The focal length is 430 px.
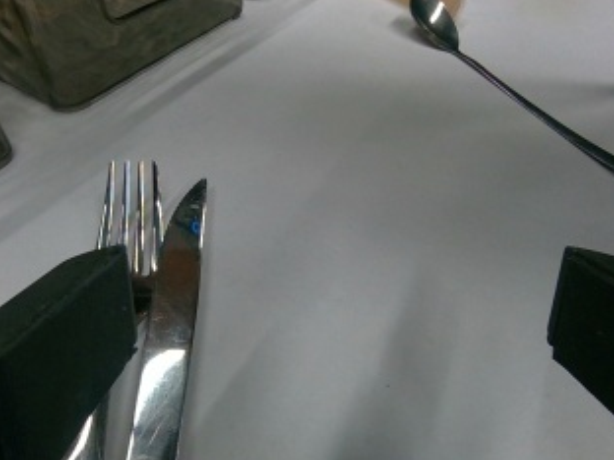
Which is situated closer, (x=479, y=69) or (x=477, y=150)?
(x=477, y=150)

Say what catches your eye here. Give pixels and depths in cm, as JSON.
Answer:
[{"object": "fork", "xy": [130, 207], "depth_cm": 16.8}, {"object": "knife", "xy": [176, 282], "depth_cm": 14.4}]

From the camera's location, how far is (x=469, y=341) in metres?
0.149

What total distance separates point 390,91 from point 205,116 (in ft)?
0.355

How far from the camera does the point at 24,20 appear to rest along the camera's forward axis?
0.555 feet

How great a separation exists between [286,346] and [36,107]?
16.8cm

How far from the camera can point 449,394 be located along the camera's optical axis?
0.446 ft

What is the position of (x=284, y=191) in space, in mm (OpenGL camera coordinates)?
(-10, 17, -185)

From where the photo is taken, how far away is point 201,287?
0.149 m

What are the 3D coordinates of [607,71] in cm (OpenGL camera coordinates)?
(20.9, 11.1, -29.8)

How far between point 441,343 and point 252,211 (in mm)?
88

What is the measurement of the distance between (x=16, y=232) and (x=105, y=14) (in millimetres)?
106

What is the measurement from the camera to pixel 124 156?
0.187 metres

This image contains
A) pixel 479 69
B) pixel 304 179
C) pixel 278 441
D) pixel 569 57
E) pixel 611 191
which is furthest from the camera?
pixel 569 57

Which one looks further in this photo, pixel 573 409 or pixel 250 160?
pixel 250 160

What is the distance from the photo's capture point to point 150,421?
0.115m

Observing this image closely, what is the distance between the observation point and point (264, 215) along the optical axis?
6.89 inches

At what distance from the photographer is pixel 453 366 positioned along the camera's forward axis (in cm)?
14.2
